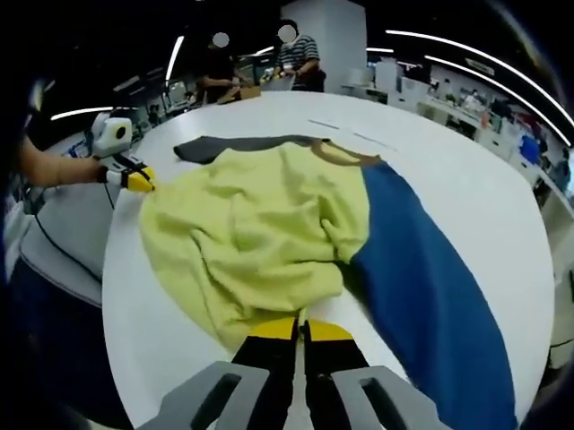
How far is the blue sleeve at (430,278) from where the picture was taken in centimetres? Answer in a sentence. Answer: The depth is 13.6 centimeters.
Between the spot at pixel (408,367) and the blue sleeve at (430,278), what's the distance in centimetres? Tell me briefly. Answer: Around 8.2 centimeters, point to point.
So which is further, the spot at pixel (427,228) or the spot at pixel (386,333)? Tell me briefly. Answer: Farther: the spot at pixel (427,228)
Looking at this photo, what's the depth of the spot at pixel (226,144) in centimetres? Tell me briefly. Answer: Roughly 38.3 centimeters.
